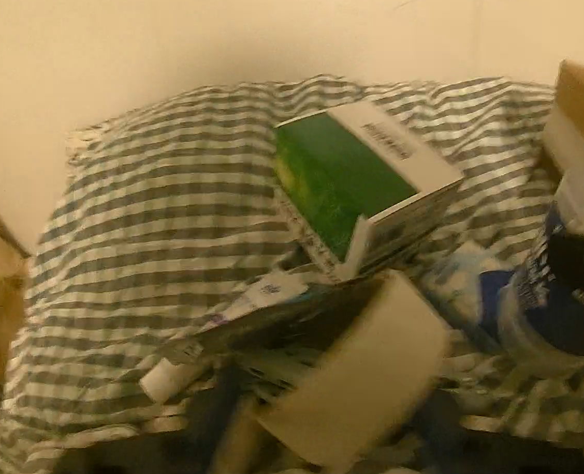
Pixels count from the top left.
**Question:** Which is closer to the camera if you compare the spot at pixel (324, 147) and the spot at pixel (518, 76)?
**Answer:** The spot at pixel (324, 147).

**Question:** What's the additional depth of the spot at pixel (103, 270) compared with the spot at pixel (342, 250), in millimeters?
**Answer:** 50 millimeters.

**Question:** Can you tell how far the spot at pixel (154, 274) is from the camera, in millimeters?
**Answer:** 215 millimeters.

